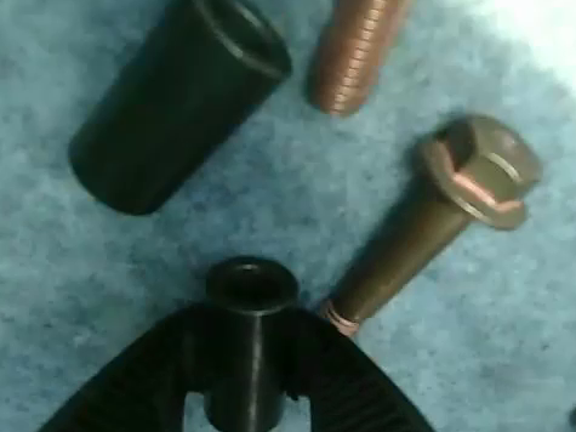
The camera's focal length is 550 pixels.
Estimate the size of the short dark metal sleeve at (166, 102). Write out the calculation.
True size ≈ 3.8 cm
Edge pixels: (84, 186), (258, 10)
Apparent size = √((258 − 84)² + (186 − 10)²) = 247 px
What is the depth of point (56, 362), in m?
0.14
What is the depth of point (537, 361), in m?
0.14
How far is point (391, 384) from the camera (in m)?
0.10
